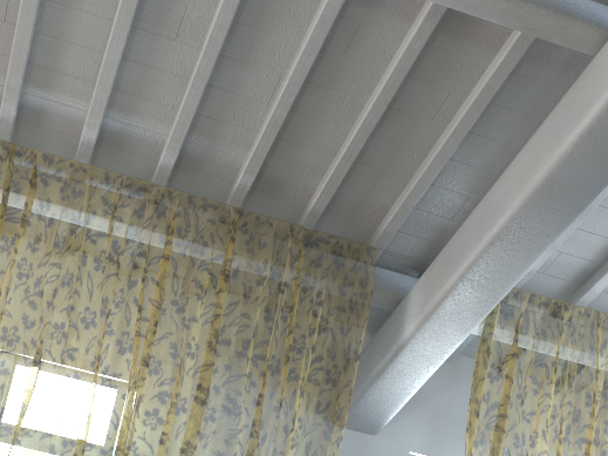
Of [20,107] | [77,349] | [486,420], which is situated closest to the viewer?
[20,107]

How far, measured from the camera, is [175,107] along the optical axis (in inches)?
207

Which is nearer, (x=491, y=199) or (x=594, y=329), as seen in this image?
(x=491, y=199)

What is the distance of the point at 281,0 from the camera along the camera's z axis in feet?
15.6

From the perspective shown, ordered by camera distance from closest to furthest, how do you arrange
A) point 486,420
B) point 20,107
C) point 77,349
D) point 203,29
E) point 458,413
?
point 203,29 → point 20,107 → point 458,413 → point 77,349 → point 486,420

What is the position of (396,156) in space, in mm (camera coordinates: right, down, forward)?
(472, -363, 5460)

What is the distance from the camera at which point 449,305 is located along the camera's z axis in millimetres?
5438

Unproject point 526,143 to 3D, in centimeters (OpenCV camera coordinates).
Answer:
(102, -38, 495)

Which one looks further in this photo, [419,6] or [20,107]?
[20,107]

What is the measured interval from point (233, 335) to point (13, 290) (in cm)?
246

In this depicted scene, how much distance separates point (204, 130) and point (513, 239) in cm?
164

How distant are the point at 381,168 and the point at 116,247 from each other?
6341mm

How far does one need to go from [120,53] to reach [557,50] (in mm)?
2013

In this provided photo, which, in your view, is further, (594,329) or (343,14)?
(594,329)

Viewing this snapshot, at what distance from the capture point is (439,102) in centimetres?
518

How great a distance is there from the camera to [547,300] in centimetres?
1232

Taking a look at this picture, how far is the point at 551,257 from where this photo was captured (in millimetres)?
6003

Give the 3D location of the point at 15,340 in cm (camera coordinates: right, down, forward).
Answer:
(-307, 119, 1082)

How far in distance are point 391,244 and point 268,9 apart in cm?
173

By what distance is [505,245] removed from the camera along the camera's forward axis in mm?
5066

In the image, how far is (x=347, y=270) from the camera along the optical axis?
1168cm

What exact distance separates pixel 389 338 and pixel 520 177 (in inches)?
55.6

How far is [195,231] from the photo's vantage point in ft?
37.0
